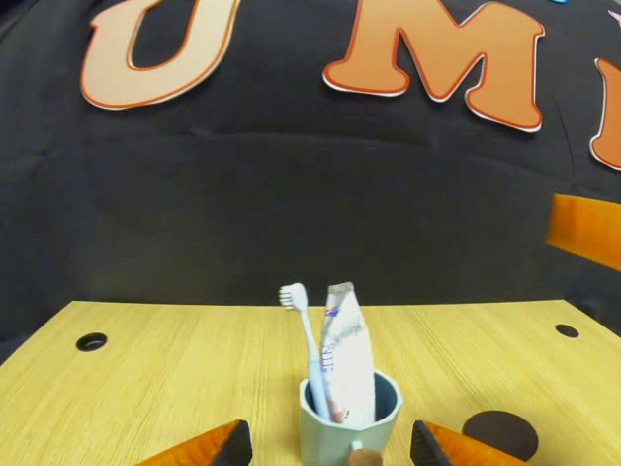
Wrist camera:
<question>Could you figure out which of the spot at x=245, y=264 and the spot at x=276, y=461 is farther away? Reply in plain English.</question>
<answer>The spot at x=245, y=264 is further.</answer>
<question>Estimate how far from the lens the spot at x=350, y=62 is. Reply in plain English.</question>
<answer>Depth: 457 mm.</answer>
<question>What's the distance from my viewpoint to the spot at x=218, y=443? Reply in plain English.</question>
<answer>About 104 mm.</answer>
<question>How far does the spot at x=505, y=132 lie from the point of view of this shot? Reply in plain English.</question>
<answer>That's 501 mm.</answer>
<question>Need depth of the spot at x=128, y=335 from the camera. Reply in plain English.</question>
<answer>Estimated at 454 mm.</answer>
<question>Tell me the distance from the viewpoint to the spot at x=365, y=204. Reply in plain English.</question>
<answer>I'd estimate 552 mm.</answer>
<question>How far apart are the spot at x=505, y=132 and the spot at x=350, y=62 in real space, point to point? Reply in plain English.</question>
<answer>Around 321 mm, point to point.</answer>
